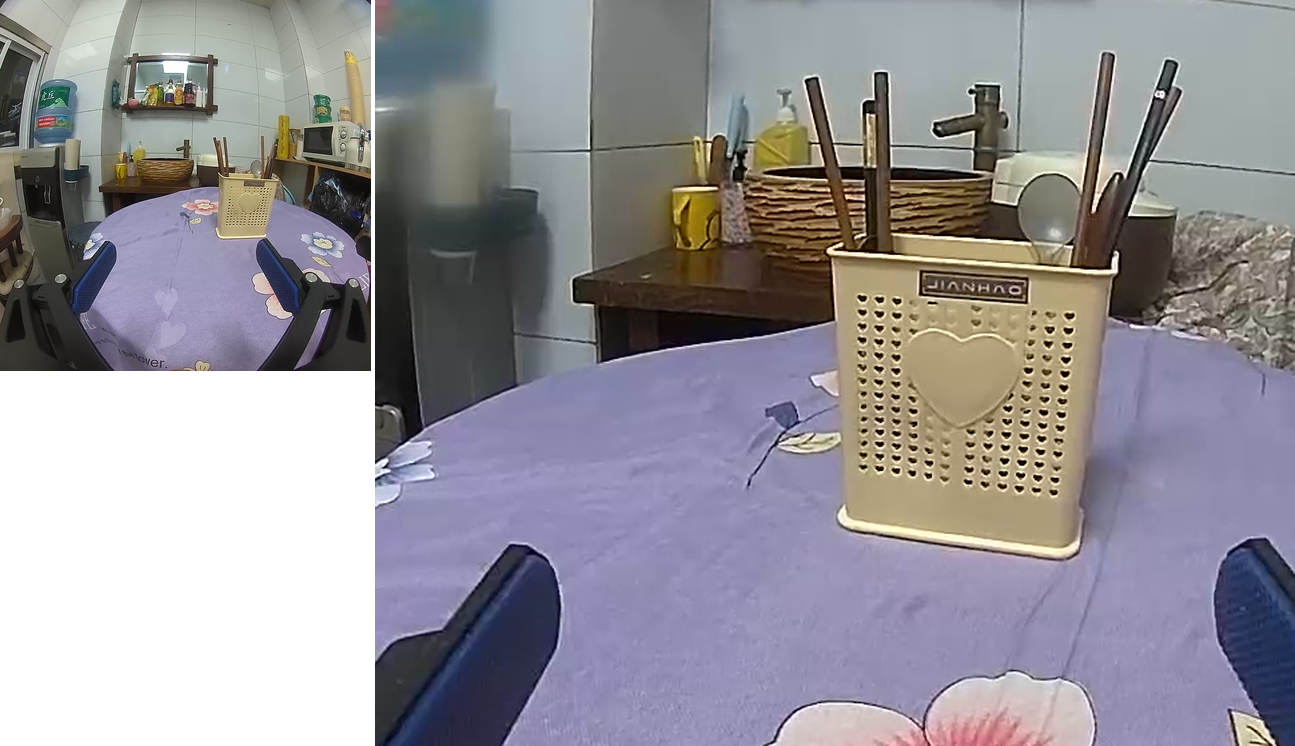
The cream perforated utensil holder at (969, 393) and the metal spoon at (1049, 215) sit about 107 mm from each other.
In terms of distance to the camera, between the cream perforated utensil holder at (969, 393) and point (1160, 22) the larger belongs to point (1160, 22).
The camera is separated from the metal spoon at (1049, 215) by 421 mm.
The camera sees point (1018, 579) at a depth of 396 mm.
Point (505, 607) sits 96 mm from the camera.
